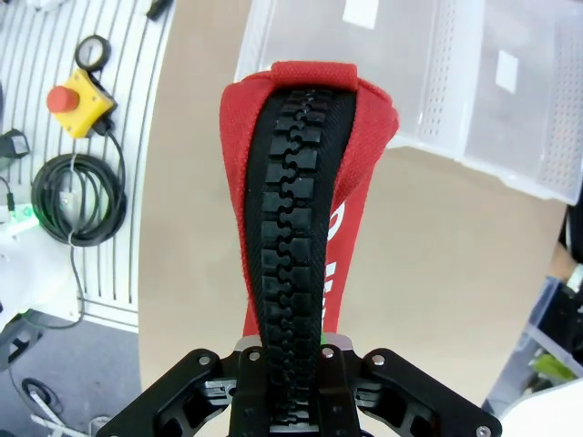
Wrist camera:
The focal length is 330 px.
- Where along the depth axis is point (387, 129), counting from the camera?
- 105 mm.
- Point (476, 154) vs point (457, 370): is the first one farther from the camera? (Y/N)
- N.
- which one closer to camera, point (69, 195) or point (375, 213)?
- Point (375, 213).
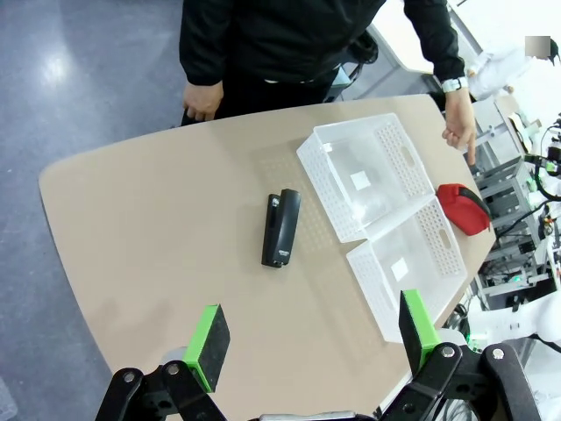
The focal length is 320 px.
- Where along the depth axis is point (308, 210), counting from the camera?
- 559 mm.
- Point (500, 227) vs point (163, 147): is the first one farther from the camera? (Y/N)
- Y.
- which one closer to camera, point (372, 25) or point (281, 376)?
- Point (281, 376).
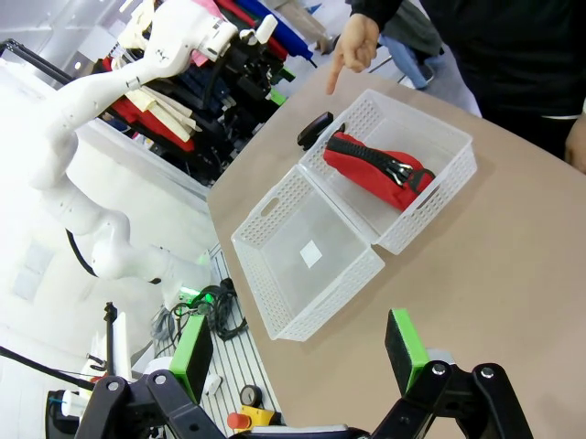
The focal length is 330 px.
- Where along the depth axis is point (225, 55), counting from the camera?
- 588 mm.
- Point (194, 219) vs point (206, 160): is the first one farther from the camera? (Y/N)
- N.
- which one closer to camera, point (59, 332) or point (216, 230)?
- Point (216, 230).
